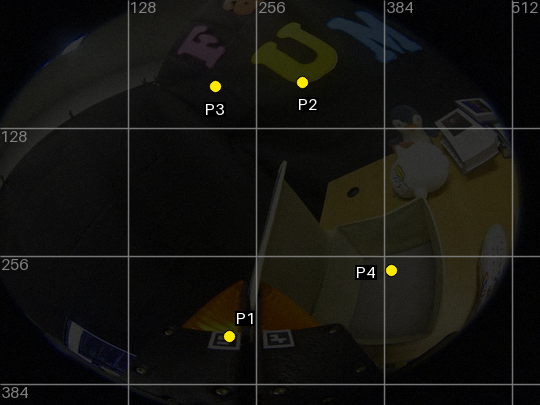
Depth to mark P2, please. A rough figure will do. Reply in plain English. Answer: I'd say 23 inches.
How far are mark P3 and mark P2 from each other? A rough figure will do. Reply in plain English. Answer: The distance is about 17 inches.
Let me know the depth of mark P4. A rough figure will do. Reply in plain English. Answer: Somewhere near 13 inches.
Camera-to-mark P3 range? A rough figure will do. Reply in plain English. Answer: Close to 28 inches.
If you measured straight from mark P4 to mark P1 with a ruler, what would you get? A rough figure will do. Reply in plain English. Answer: Around 16 inches.
